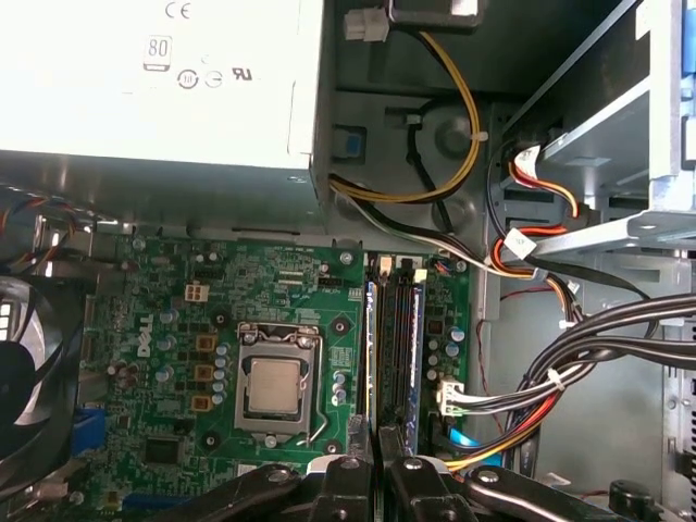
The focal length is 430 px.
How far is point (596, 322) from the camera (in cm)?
21.1
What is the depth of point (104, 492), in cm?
26.1
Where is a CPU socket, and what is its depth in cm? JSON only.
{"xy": [276, 352], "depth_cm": 26.4}
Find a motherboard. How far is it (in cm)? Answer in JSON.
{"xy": [228, 343], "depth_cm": 26.6}
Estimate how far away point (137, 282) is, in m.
0.270
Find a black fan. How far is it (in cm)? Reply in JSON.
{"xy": [41, 312], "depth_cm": 19.8}
